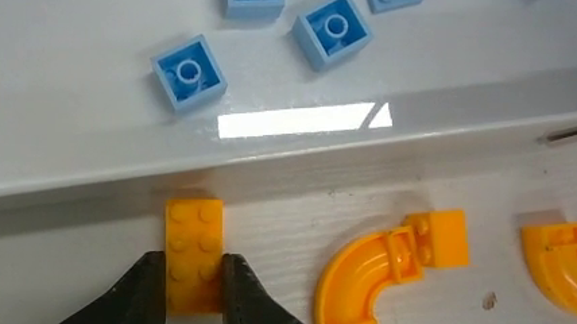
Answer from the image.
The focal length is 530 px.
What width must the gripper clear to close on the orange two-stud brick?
1.5 centimeters
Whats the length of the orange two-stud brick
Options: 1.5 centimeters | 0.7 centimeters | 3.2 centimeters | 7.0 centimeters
3.2 centimeters
